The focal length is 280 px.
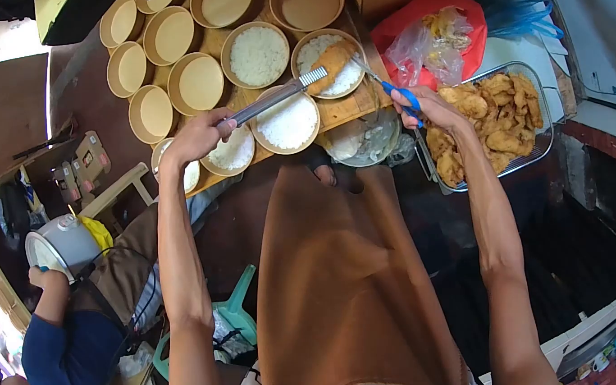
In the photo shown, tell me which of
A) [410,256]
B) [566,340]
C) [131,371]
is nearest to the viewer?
[410,256]

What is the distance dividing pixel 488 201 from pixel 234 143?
526mm

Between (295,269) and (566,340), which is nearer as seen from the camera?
(295,269)

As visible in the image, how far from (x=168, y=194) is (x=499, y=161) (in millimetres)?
741

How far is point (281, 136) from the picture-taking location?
596mm

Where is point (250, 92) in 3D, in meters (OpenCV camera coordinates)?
(-0.131, -0.226, 0.590)

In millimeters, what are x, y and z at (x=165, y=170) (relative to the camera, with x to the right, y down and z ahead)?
(-208, -34, 365)

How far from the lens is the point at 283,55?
1.739 feet

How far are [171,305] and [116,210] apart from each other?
5.369 feet

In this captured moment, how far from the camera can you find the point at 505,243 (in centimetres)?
33.5

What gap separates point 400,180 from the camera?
151.7cm

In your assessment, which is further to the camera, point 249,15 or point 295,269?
point 249,15

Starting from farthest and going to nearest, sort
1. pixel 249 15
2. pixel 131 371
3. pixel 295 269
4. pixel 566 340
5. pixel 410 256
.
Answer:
1. pixel 131 371
2. pixel 566 340
3. pixel 249 15
4. pixel 295 269
5. pixel 410 256

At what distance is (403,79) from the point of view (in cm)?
54.3

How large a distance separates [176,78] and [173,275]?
1.491 ft

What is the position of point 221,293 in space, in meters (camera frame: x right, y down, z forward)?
(-0.617, 0.695, 1.788)

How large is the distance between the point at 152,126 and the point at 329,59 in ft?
1.563

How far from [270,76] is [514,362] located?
0.633m

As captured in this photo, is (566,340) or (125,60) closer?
(125,60)

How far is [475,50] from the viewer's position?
522 mm

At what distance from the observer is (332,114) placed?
1.920 ft

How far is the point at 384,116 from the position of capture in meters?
0.888

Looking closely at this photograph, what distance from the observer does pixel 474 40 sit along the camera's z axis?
49.7cm
